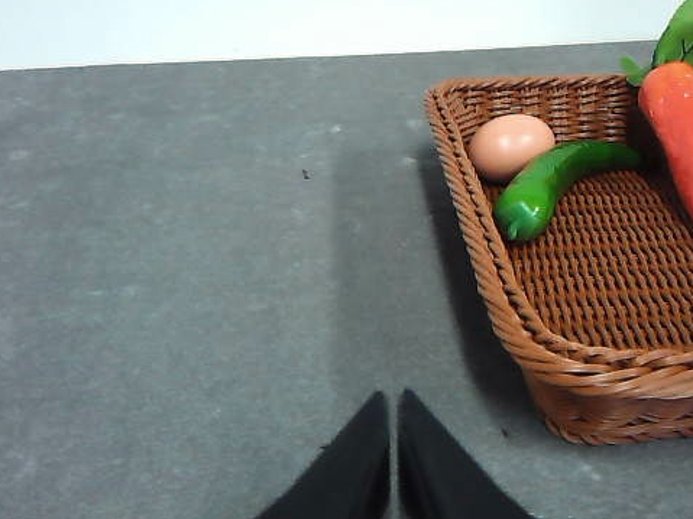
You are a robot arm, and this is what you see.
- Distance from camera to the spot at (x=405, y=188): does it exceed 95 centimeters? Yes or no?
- no
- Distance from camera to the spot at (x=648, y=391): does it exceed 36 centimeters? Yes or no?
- no
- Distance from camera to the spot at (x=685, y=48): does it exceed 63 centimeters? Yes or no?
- no
